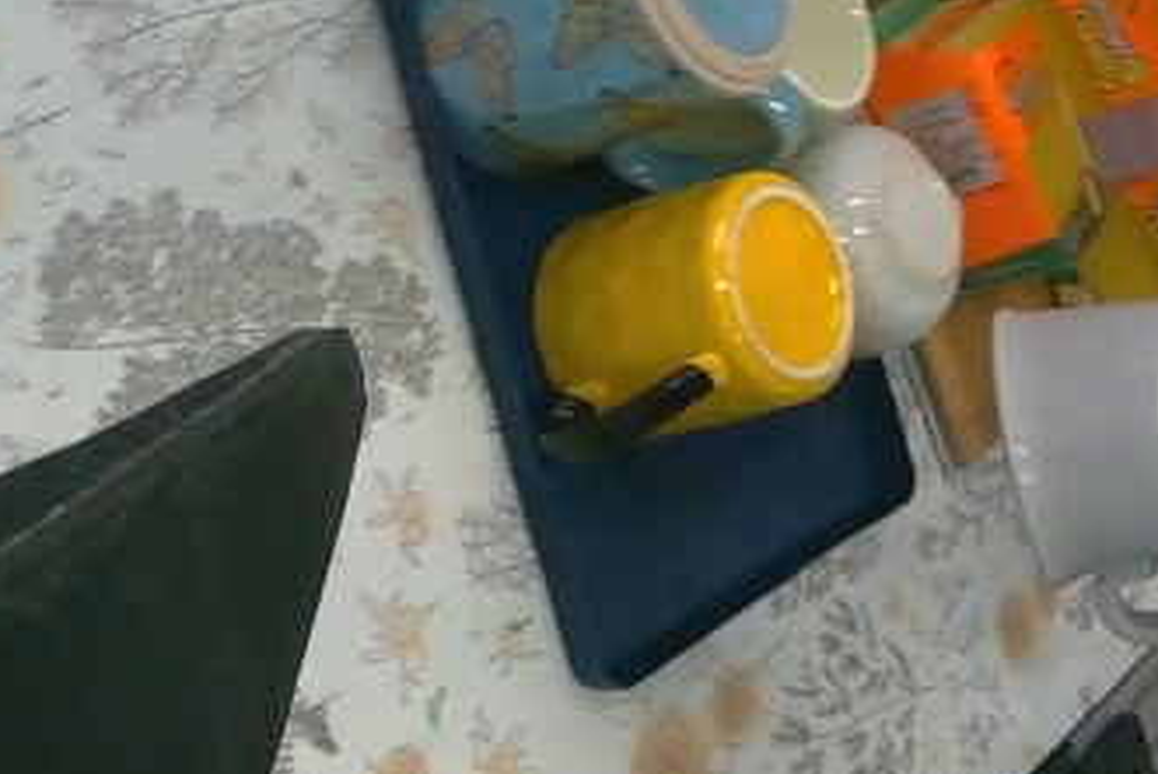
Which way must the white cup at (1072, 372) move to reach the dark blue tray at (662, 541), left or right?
left
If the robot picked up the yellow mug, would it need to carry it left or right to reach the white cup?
right
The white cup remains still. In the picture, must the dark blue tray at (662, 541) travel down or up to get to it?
up
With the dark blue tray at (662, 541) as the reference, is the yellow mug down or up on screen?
up
